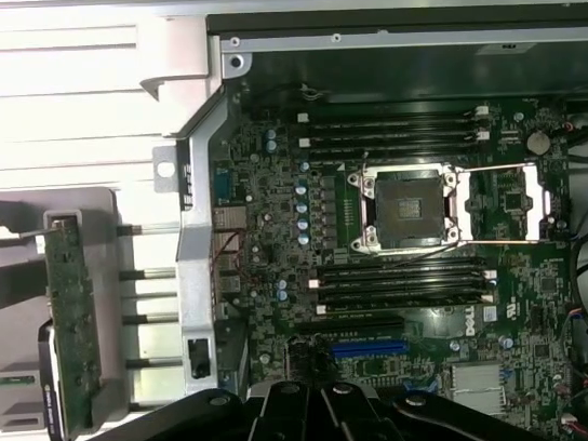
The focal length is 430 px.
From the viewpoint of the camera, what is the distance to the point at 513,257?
1.201 feet

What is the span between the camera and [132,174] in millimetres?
372

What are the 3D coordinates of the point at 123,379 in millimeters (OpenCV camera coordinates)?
(-151, 142, 371)

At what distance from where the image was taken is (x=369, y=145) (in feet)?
1.180

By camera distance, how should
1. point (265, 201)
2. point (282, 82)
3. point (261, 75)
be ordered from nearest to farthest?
point (261, 75) < point (282, 82) < point (265, 201)

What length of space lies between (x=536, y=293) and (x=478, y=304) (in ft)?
0.179

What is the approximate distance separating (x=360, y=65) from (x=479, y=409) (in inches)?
11.99

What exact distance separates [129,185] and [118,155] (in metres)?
0.028

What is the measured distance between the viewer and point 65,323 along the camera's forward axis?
0.302m

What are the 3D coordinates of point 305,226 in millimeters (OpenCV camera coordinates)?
(9, 5, 353)

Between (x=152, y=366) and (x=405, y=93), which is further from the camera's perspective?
(x=152, y=366)

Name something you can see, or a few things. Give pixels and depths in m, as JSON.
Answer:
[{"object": "motherboard", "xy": [398, 235], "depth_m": 0.362}, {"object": "gpu", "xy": [75, 322], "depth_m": 0.316}]

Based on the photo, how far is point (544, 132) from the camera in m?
0.366

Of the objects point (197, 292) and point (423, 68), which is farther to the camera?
point (423, 68)

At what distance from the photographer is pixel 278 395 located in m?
0.105

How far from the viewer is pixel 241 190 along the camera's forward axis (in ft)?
1.172

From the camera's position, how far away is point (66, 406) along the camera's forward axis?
29.5cm

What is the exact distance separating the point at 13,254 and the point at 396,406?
0.374 meters
